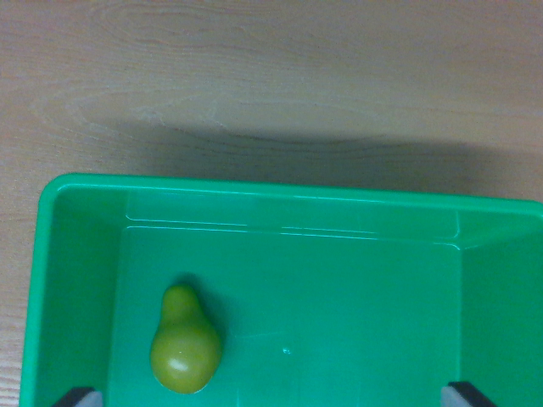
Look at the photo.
[request] Straight-line distance, the surface at (258, 221) to the light wooden tabletop located at (271, 76)? A rough figure will do. Use a full sentence.
[reply] The Euclidean distance from the surface at (258, 221) to the light wooden tabletop located at (271, 76) measures 16 cm.
[request] Straight-line distance, the green plastic bin located at (254, 188) to the surface at (309, 75)? A rough figure will do. Use a full sentence.
[reply] The Euclidean distance from the green plastic bin located at (254, 188) to the surface at (309, 75) measures 20 cm.
[request] Straight-line distance, the surface at (284, 42) to the yellow-green pear located at (185, 342)? A rough figure will do. Use a full sentence.
[reply] The Euclidean distance from the surface at (284, 42) to the yellow-green pear located at (185, 342) measures 31 cm.
